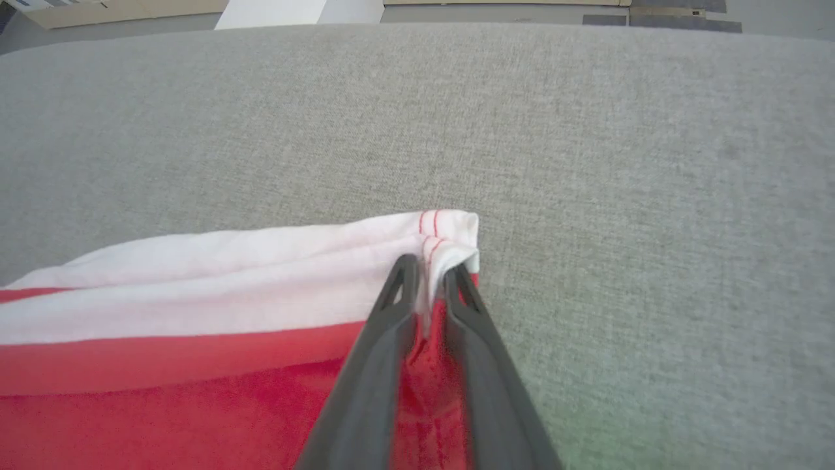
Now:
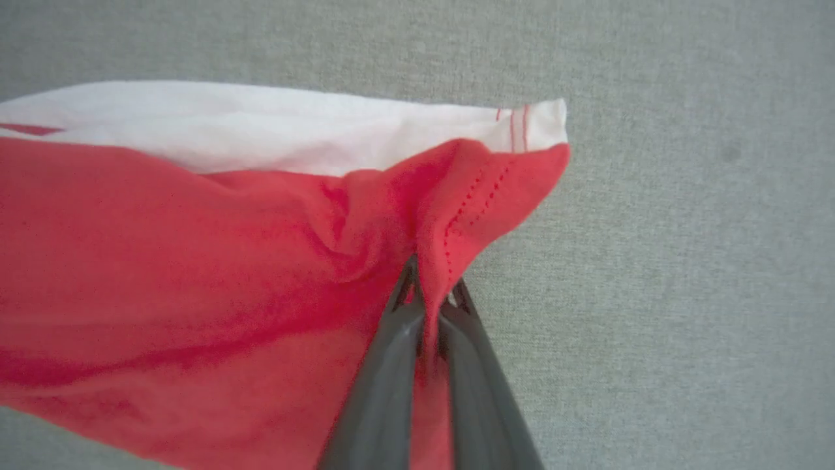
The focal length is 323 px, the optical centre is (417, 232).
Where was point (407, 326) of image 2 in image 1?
on the gripper
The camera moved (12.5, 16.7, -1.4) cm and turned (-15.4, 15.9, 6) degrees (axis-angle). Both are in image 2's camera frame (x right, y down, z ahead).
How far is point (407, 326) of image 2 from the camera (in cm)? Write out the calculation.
In image 1: it moves with the camera, so can't triangulate
Estimated depth ≈ 7.6 cm
